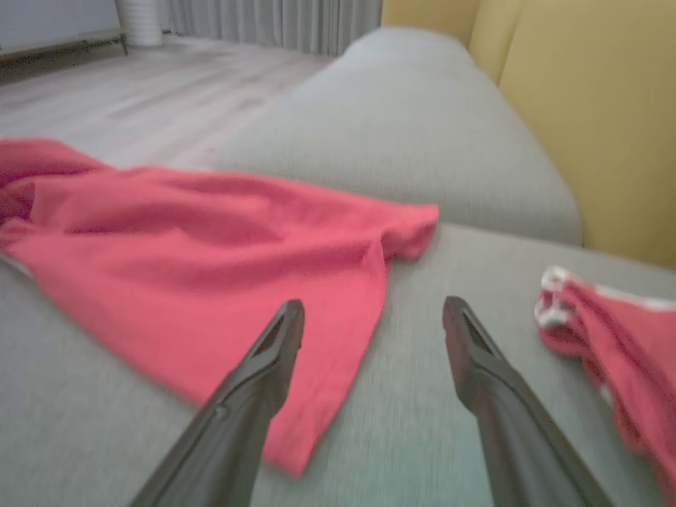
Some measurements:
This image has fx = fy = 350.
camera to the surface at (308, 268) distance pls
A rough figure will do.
23 cm.
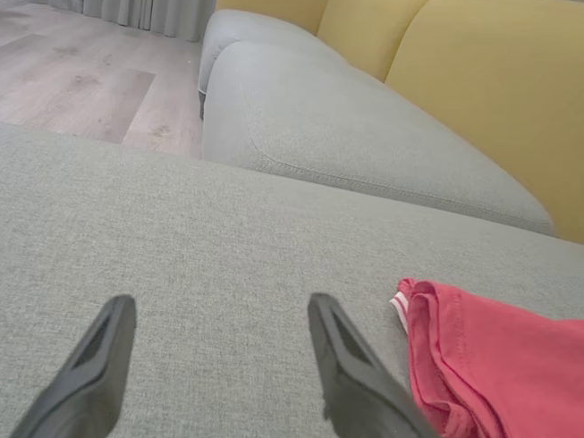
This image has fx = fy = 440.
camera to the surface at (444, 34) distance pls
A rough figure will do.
140 cm.
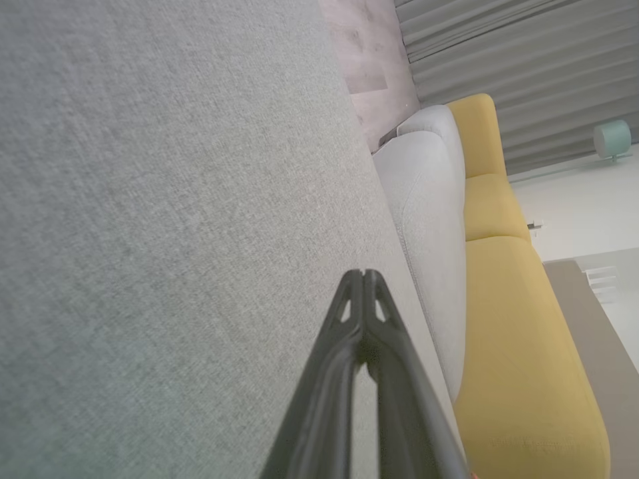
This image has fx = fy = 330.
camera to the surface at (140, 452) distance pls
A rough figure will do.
12 cm.
